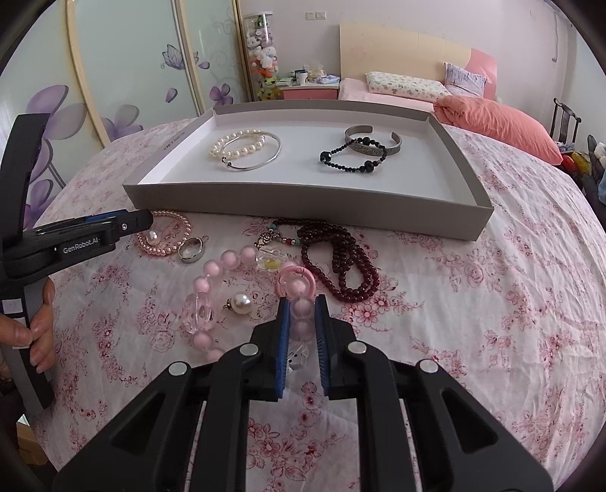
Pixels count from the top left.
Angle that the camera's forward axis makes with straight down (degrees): 39
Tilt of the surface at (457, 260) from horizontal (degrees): 0
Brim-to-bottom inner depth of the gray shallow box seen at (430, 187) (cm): 3
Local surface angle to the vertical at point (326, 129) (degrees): 87
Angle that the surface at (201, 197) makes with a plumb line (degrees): 3
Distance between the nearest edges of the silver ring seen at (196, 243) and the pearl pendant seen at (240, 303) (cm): 5
